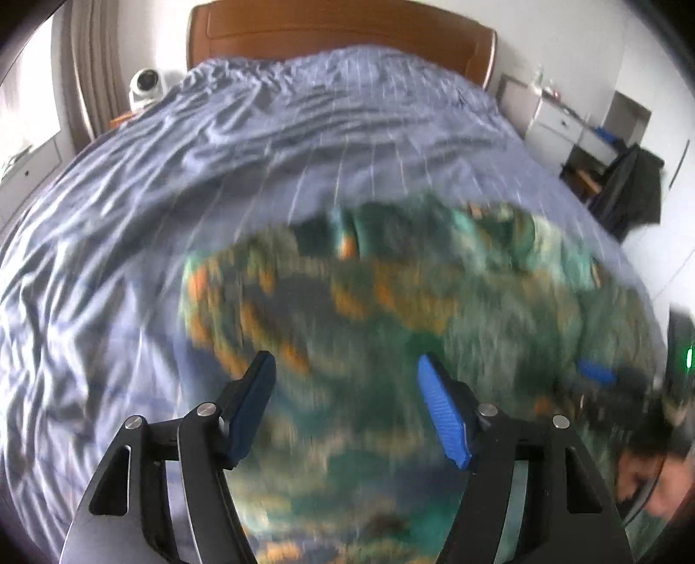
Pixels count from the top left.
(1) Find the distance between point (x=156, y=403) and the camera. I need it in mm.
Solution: About 151 millimetres.
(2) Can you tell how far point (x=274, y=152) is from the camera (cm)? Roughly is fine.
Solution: The camera is 36 centimetres from point (x=274, y=152).
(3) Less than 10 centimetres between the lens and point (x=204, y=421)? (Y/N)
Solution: Y
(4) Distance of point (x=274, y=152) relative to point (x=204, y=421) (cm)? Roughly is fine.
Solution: My estimate is 38 centimetres.
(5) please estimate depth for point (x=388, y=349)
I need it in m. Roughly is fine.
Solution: 0.16 metres or so.
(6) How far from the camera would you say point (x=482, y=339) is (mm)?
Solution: About 170 millimetres from the camera.
